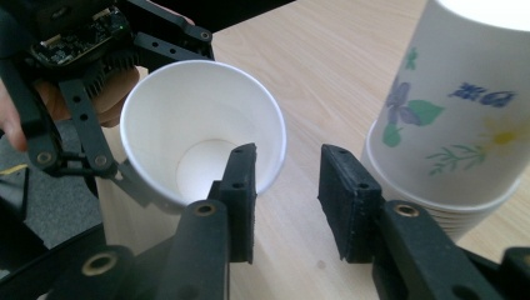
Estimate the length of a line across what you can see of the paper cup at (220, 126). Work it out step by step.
True size ≈ 7.4 cm
Opposite edges: (122, 143), (281, 117)
Apparent size = √((281 − 122)² + (143 − 117)²) = 161 px
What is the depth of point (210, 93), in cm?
14.9
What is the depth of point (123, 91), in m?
0.176
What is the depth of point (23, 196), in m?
1.097
